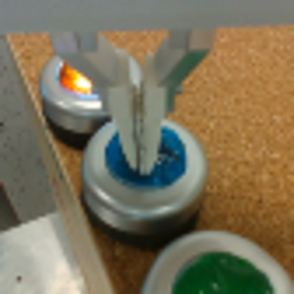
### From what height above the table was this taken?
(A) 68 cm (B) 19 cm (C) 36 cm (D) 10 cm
(B)

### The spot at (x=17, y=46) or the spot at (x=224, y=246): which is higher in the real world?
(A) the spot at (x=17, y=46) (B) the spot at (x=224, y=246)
(B)

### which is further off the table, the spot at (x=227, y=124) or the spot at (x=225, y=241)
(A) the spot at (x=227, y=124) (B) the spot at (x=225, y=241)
(B)

